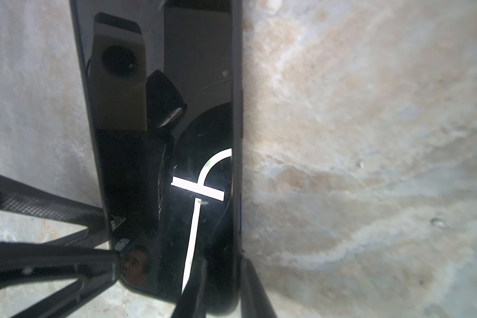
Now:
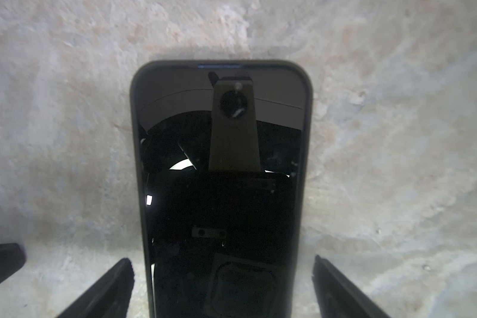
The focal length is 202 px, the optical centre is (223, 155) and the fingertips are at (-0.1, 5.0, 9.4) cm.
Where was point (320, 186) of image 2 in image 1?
[279, 101]
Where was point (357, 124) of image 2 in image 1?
[322, 14]
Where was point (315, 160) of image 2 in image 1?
[271, 68]
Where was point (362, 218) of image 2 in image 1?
[335, 144]
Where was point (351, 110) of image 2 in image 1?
out of view
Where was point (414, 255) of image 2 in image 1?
[416, 203]
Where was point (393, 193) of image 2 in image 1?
[380, 109]
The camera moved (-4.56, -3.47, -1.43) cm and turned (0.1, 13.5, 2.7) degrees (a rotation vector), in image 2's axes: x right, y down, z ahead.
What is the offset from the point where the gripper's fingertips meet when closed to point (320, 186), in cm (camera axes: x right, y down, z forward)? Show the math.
In image 1: (279, 101)
Lens distortion: small
Without the rotation = (279, 101) rotated by (-0.1, -13.5, -2.7) degrees = (228, 102)
Disparity in x = 228 - 320 = -92 px
Pixels from centre = 228 - 223 = 5 px
Depth = (focal length · move right - pixels from centre · move ahead) / disparity = (202 · (-4.56) - 5 · (-1.43)) / (-92) = (-921.12 - (-7.15)) / (-92) = -913.97 / (-92) = 9.9 cm
Right of the camera = (x - centre x) · depth / focal length = (320 - 223) · 9.9 / 202 = 4.8 cm
Down from the camera = (y - centre y) · depth / focal length = (186 - 155) · 9.9 / 202 = 1.5 cm
From the fingertips = (right, down, depth) - fingertips = (4.8, 1.5, 9.9) - (-0.1, 5.0, 9.4) = (4.9, -3.5, 0.5) cm
If I closed now, would that point be between the fingertips? no
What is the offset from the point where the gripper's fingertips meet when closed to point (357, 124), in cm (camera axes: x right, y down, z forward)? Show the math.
In image 1: (322, 14)
Lens distortion: small
Without the rotation = (322, 14) rotated by (-0.1, -13.5, -2.7) degrees = (262, 22)
Disparity in y = 22 - 124 = -102 px
Pixels from centre = 22 - 155 = -133 px
Depth = (focal length · move down - pixels from centre · move ahead) / disparity = (202 · (-3.47) - (-133) · (-1.43)) / (-102) = (-700.94 - 190.19) / (-102) = -891.13 / (-102) = 8.7 cm
Right of the camera = (x - centre x) · depth / focal length = (357 - 223) · 8.7 / 202 = 5.8 cm
Down from the camera = (y - centre y) · depth / focal length = (124 - 155) · 8.7 / 202 = -1.3 cm
From the fingertips = (right, down, depth) - fingertips = (5.8, -1.3, 8.7) - (-0.1, 5.0, 9.4) = (5.9, -6.3, -0.7) cm
If I closed now, would that point be between the fingertips? no
